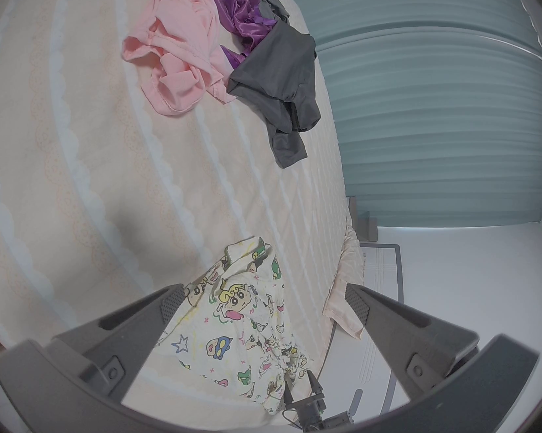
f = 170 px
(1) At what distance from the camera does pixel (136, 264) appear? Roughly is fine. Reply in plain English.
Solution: In camera coordinates, pixel (136, 264) has a depth of 0.13m.
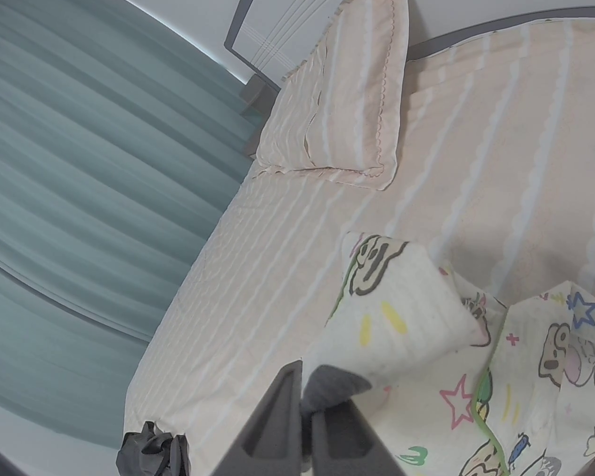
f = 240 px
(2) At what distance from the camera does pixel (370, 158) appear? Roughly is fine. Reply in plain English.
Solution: In camera coordinates, pixel (370, 158) has a depth of 0.40m.
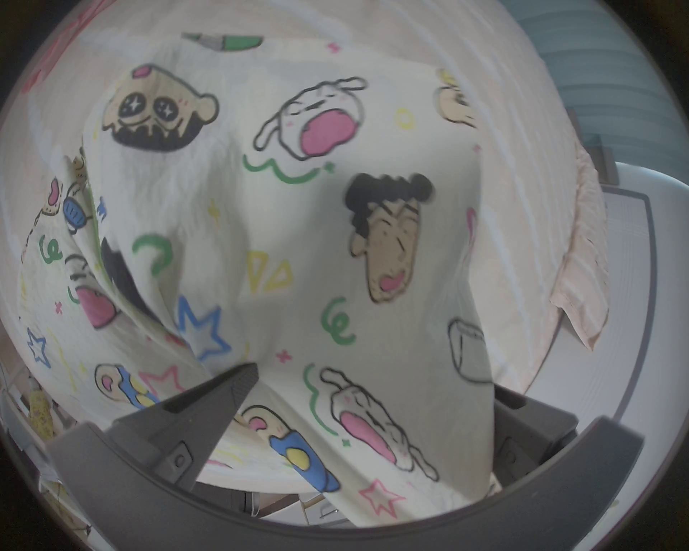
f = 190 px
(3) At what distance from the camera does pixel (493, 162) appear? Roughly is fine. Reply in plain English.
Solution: In camera coordinates, pixel (493, 162) has a depth of 0.12m.
